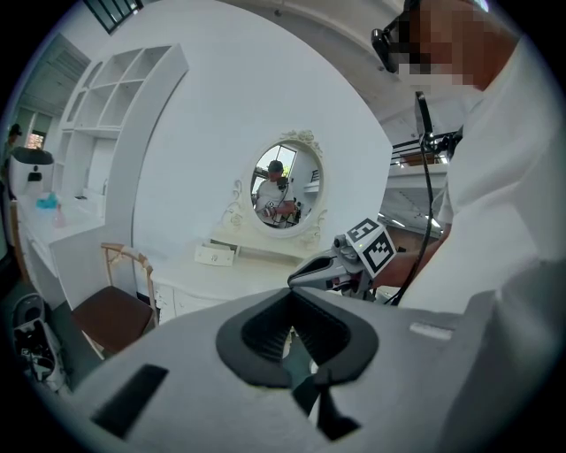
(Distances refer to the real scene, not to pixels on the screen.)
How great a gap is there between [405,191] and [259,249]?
3.822 m

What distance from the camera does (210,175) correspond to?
2.361 feet

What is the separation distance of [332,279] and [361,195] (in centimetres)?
104.9

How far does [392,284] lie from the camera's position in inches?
8.49

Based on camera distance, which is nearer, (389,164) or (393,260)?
(393,260)

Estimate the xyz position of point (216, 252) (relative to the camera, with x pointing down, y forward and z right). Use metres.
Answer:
(0.124, 0.565, -0.323)

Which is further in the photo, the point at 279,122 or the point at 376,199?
the point at 376,199

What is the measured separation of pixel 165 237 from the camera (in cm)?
73.1

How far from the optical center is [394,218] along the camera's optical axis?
443.2 cm

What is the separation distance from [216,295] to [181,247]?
602 mm

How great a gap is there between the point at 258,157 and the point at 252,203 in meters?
0.291

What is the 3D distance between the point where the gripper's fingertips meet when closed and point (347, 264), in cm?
14.4

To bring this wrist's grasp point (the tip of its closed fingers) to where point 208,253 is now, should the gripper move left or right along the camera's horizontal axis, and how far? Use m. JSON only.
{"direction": "left", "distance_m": 0.363}

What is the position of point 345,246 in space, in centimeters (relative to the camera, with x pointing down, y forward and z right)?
(3.9, 23.7, 11.1)

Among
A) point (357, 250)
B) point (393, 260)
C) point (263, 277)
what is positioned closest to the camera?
point (357, 250)

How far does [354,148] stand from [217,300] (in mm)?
1313

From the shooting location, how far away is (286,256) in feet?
2.828

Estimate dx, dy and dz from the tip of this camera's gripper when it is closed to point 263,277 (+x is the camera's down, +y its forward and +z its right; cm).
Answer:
(19.9, 50.9, -11.7)

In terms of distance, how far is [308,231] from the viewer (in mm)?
944

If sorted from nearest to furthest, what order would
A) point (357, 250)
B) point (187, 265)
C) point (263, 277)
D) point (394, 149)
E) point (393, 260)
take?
1. point (357, 250)
2. point (393, 260)
3. point (187, 265)
4. point (263, 277)
5. point (394, 149)

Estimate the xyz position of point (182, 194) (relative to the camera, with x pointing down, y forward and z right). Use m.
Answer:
(-0.199, 0.708, -0.656)

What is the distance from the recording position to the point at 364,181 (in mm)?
1020

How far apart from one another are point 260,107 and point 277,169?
0.435 metres

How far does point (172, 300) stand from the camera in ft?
1.251

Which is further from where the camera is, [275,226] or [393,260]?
[275,226]

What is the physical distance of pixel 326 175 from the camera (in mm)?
905

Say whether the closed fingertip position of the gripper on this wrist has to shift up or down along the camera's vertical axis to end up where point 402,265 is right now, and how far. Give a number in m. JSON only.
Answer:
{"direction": "down", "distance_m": 0.024}
